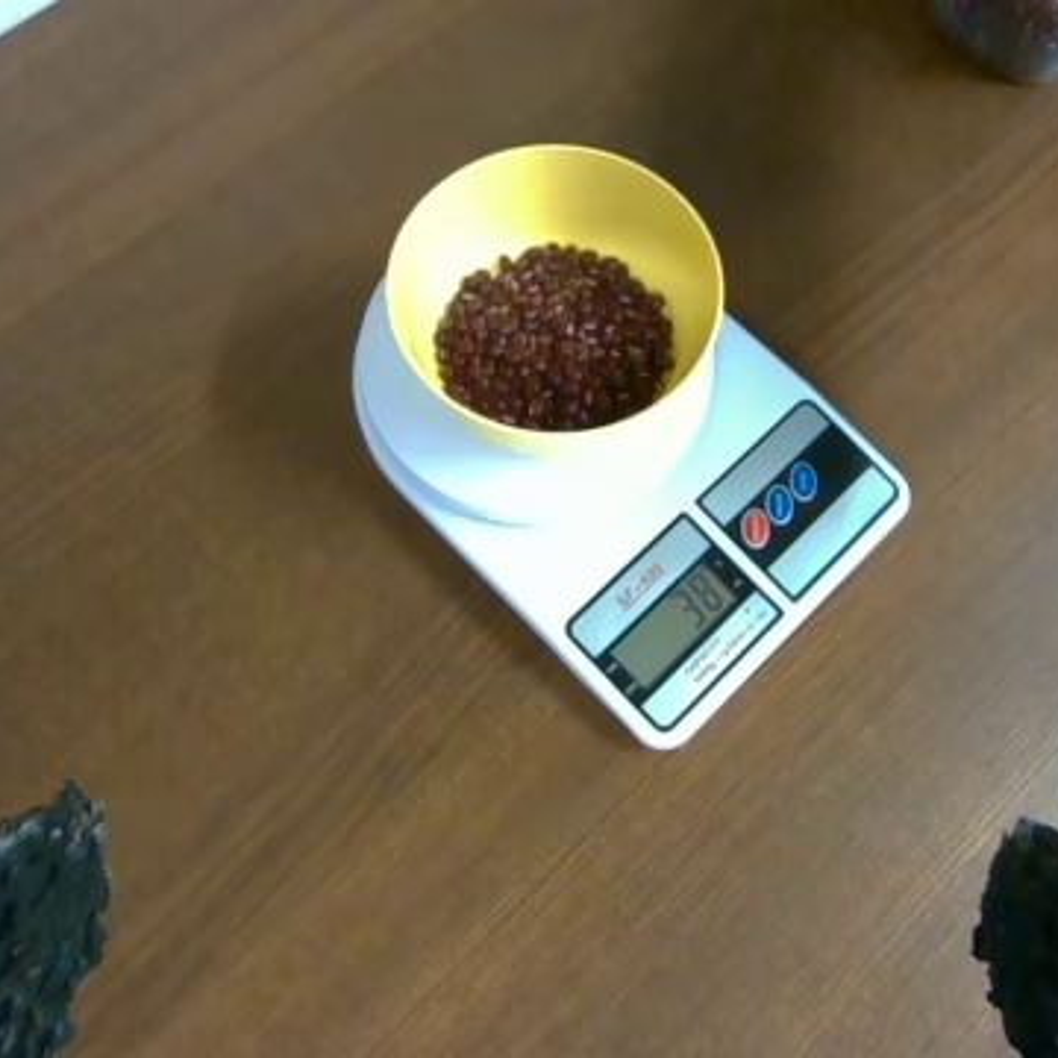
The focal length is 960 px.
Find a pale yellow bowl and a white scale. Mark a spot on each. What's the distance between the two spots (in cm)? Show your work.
Pale yellow bowl: at (574, 195), depth ≈ 37.4 cm
White scale: at (665, 568), depth ≈ 37.1 cm
Offset in the image plane ≈ 15.0 cm
Depth offset = 37.4 − 37.1 = 0.3 cm
Straight-line distance = √(offset in the image plane² + depth offset²) = √(15.0² + 0.3²) = 15.0 cm
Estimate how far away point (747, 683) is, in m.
0.379
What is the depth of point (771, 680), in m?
0.379
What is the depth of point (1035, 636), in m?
0.387
